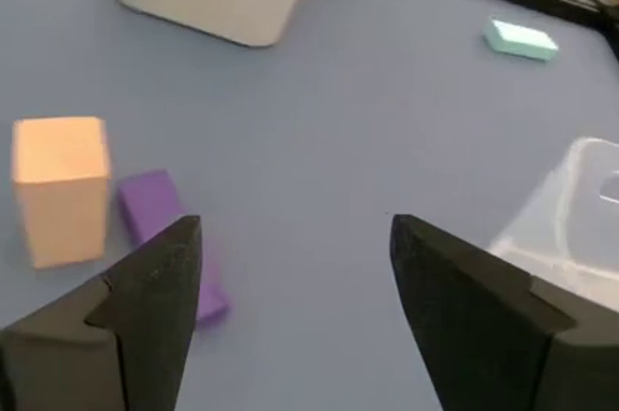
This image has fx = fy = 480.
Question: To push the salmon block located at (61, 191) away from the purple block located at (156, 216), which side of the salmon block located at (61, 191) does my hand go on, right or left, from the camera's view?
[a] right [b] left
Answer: [a]

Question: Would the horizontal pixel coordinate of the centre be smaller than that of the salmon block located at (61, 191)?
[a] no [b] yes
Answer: [a]

